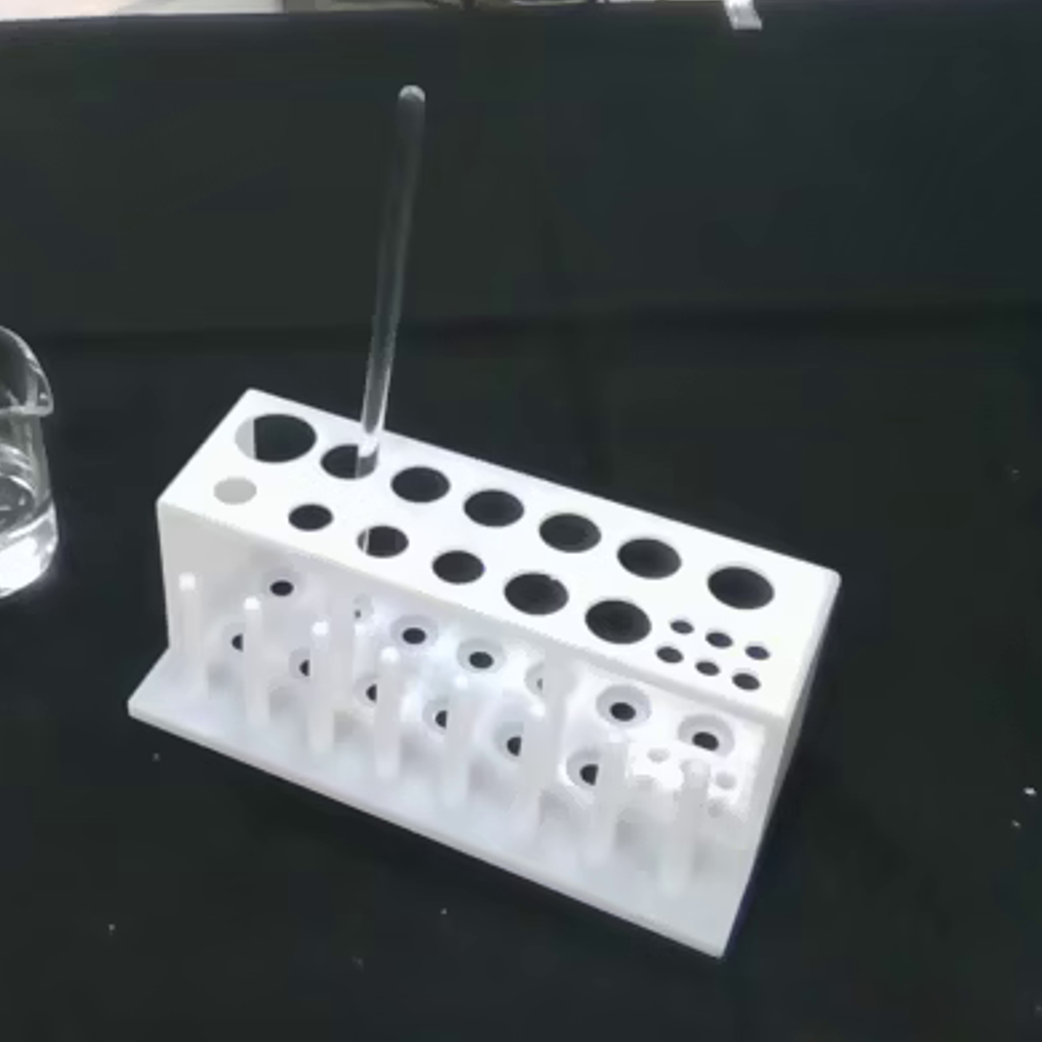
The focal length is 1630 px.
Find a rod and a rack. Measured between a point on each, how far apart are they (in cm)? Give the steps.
Rod: at (388, 271), depth ~ 53.5 cm
Rack: at (503, 671), depth ~ 55.2 cm
Difference in the image plane ~ 14.0 cm
Depth difference = 55.2 - 53.5 = 1.7 cm
Distance = sqrt(difference in the image plane**2 + depth difference**2) = sqrt(14.0**2 + 1.7**2) = 14.1 cm
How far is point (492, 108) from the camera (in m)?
0.96
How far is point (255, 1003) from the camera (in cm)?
53.1
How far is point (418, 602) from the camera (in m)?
0.56
